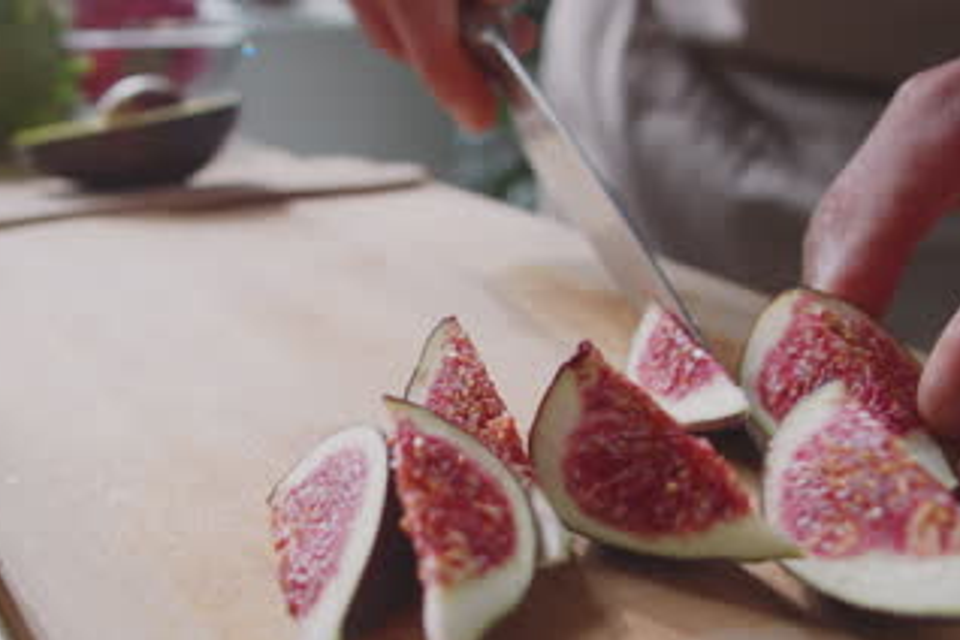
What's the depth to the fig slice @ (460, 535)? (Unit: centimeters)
It's about 20.3 cm away.
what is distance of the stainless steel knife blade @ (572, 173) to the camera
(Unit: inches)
Around 12.7 in.
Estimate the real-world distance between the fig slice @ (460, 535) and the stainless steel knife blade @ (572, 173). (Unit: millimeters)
That's roughly 146 mm.
